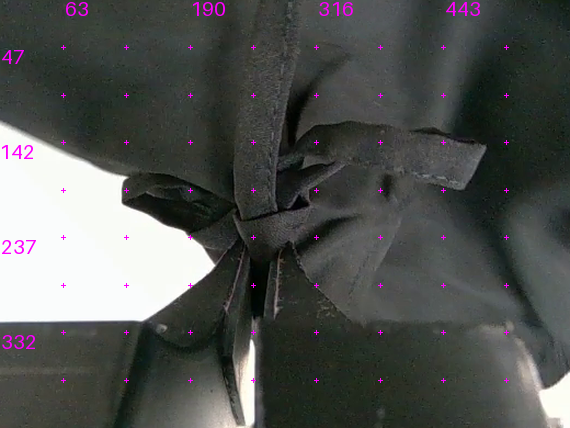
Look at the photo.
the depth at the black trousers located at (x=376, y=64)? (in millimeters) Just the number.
182
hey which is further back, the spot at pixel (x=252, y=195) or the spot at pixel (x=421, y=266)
spot at pixel (x=421, y=266)
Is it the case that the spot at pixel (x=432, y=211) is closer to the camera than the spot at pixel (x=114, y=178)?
Nope
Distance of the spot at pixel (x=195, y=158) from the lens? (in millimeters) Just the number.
165
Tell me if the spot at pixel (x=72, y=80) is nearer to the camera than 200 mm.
Yep
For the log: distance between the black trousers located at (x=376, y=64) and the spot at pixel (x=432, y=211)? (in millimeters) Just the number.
90
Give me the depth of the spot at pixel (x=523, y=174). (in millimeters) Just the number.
221
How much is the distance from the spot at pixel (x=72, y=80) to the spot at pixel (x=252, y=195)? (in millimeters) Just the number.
85
